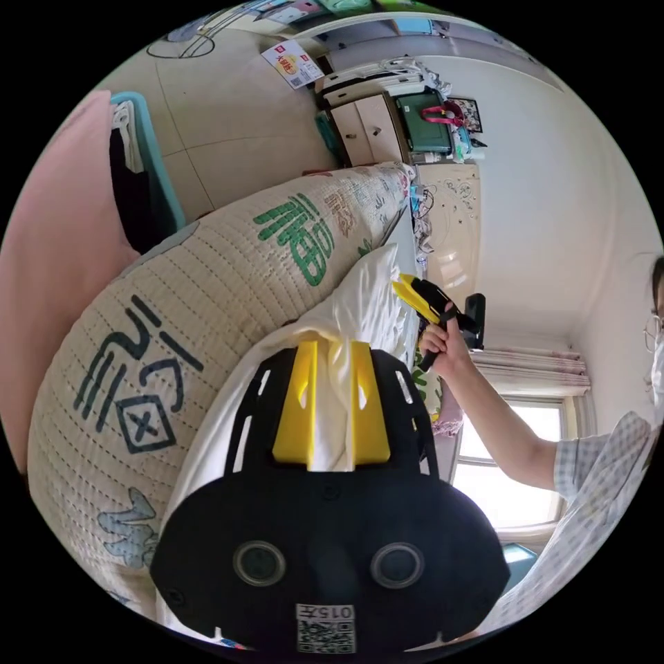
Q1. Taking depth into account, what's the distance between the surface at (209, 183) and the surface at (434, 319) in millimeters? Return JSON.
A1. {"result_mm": 757}

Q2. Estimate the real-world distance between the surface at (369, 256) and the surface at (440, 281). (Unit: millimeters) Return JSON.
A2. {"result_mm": 2172}

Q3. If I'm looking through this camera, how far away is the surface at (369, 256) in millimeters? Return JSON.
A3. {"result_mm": 324}

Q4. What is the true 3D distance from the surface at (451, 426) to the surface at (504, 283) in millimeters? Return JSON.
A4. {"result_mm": 1739}

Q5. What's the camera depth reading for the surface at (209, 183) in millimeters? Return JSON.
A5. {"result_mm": 428}

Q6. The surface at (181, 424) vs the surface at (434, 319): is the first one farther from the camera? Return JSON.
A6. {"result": false}

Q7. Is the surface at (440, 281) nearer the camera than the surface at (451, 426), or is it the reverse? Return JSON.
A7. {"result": "surface at (451, 426)"}

